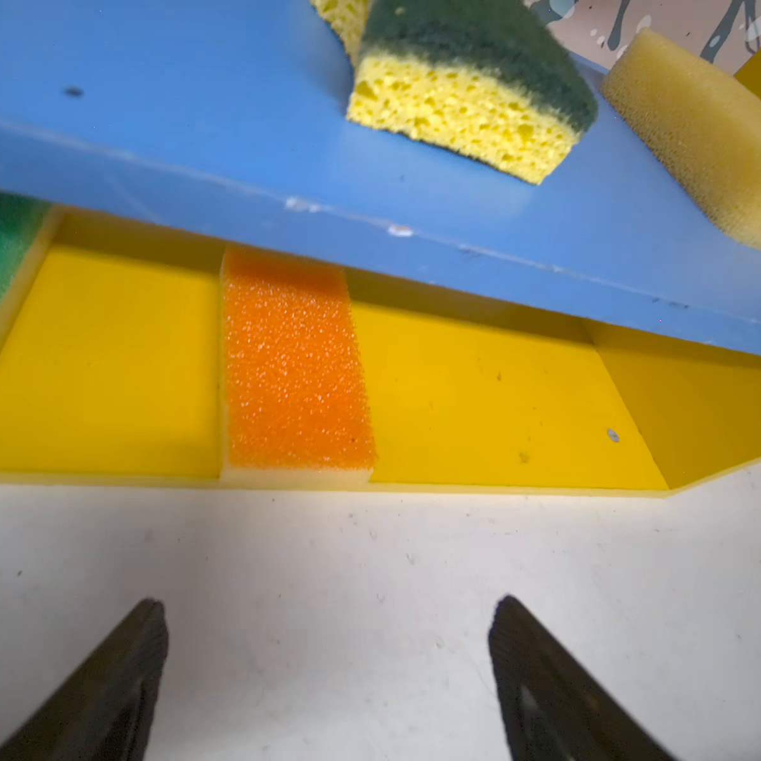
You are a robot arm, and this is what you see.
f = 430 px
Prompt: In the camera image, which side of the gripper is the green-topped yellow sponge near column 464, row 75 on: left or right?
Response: right

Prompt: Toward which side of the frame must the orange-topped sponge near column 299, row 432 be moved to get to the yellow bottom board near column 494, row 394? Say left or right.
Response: right

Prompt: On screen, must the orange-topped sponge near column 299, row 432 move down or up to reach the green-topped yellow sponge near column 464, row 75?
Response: up

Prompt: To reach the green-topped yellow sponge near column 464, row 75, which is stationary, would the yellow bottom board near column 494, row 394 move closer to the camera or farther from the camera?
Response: closer

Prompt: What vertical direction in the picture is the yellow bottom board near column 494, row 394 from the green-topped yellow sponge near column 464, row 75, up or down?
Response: down

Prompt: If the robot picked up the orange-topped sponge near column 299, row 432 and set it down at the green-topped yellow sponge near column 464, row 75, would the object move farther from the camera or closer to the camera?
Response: closer

